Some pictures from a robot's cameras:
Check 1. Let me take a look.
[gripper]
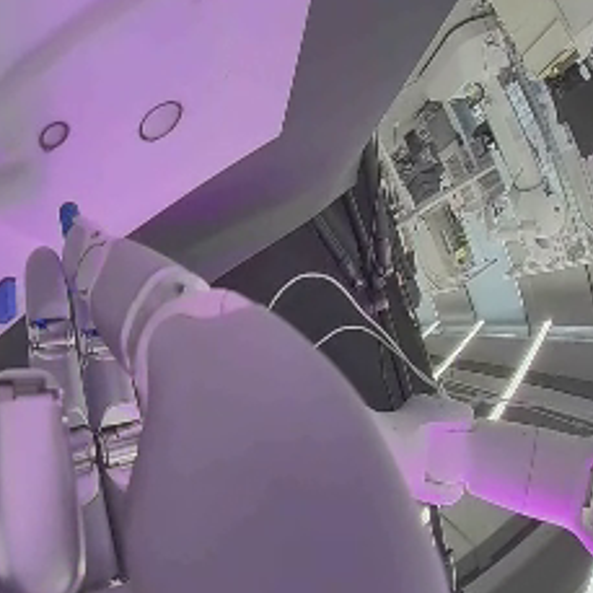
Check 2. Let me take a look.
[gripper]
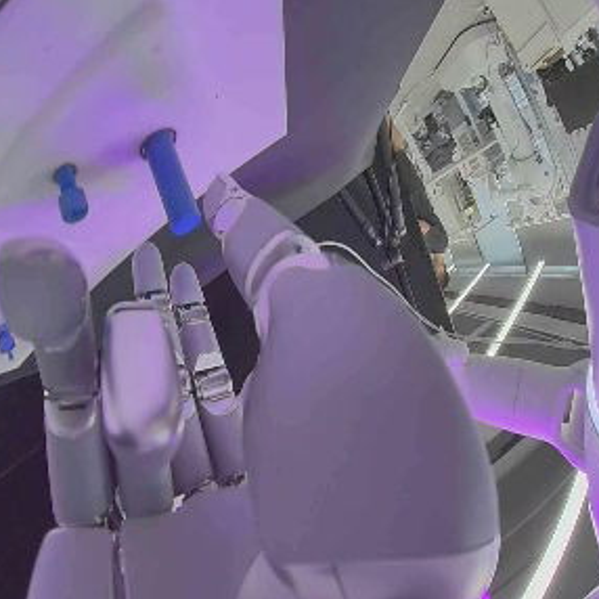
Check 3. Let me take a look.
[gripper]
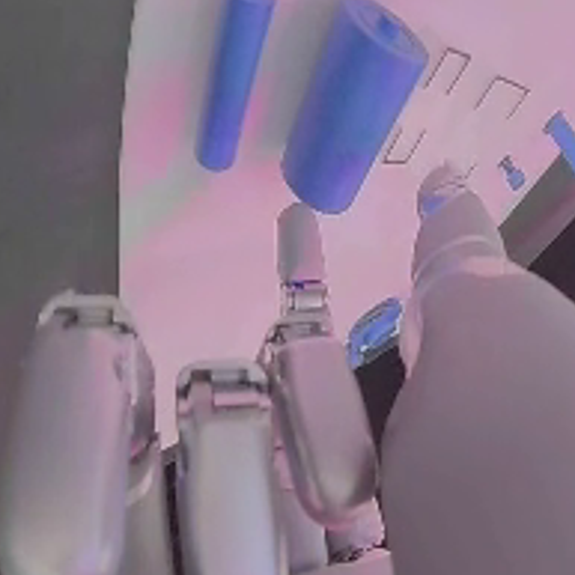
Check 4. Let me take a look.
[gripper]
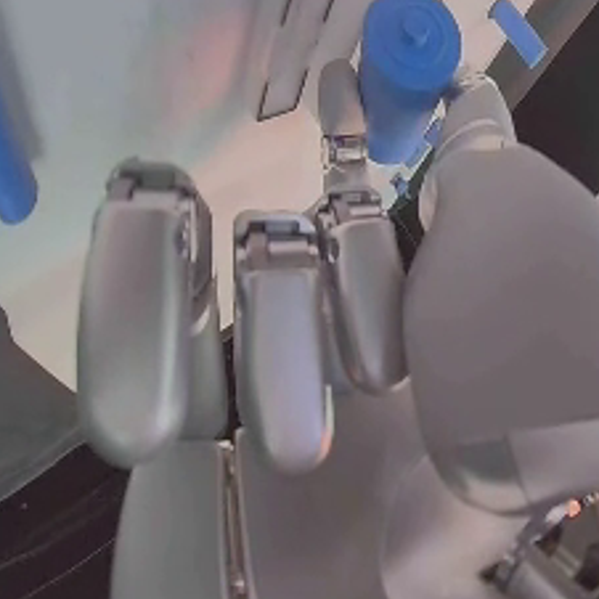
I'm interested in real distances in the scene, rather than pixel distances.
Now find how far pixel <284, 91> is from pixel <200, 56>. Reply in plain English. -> Approximately 0.03m.
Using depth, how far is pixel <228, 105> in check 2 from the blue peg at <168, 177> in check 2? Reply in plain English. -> Close to 0.06m.
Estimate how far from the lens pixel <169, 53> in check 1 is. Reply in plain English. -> Its depth is about 0.12m.
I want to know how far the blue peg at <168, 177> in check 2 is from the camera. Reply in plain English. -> 0.13m.
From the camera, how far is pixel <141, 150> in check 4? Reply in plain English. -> Its depth is about 0.12m.
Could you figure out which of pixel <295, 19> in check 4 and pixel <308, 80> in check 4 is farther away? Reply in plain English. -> It would be pixel <308, 80> in check 4.
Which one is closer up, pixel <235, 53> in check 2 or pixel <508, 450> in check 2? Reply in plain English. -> Pixel <235, 53> in check 2, I think.
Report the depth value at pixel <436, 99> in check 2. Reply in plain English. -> It's roughly 2.97m from the lens.
